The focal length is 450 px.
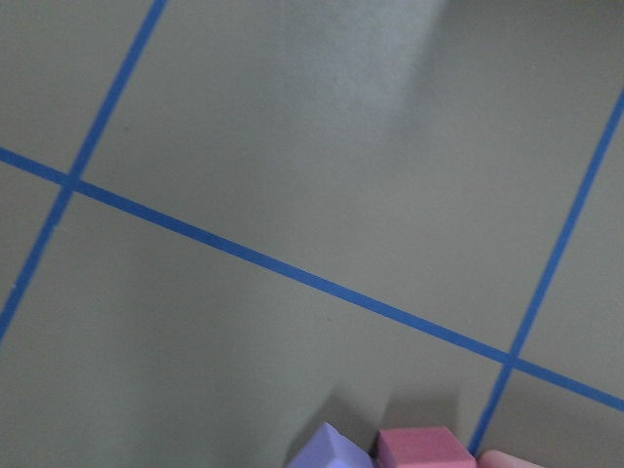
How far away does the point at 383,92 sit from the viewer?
14.91 inches

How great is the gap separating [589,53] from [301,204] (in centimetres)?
28.6

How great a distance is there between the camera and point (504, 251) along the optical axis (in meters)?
0.39

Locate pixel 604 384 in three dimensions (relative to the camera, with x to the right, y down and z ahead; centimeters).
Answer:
(26.3, 13.8, 40.4)

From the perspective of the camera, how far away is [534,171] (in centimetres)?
39.0

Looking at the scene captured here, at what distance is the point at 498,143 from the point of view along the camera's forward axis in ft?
1.28

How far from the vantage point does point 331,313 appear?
0.38m

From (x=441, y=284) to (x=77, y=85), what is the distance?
0.34 m

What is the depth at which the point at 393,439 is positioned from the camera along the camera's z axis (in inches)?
14.21

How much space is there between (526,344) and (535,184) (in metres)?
0.14

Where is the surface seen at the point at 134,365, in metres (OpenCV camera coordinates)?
(-0.143, 0.107, 0.362)

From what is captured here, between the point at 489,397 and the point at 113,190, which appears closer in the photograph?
the point at 113,190

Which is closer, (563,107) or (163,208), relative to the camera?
(163,208)

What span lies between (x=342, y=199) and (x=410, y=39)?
14.8 centimetres

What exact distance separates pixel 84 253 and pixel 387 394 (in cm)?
27.4

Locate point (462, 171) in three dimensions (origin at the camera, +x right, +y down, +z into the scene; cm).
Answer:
(12.9, -5.3, 38.7)

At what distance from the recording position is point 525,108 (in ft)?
1.28

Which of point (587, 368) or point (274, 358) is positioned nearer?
point (274, 358)

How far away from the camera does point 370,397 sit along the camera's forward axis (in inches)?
14.93

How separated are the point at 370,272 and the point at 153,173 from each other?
19.5cm

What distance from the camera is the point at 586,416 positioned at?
403 mm
